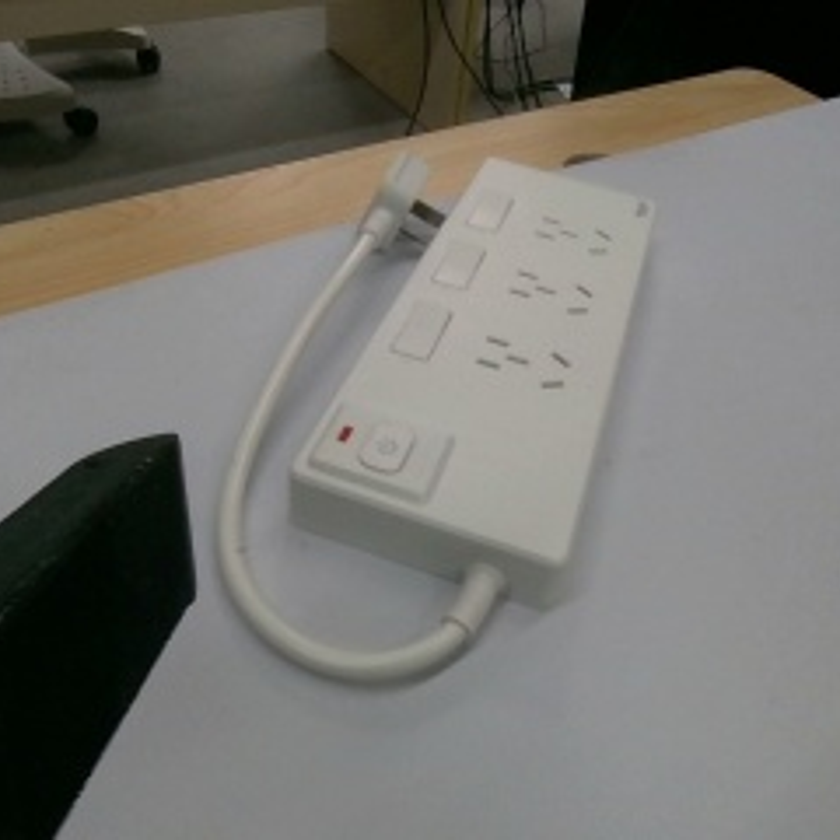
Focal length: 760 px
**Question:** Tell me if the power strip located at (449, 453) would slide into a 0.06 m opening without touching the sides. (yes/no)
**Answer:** no

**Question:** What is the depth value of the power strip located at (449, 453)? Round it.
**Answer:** The camera is 0.23 m from the power strip located at (449, 453).

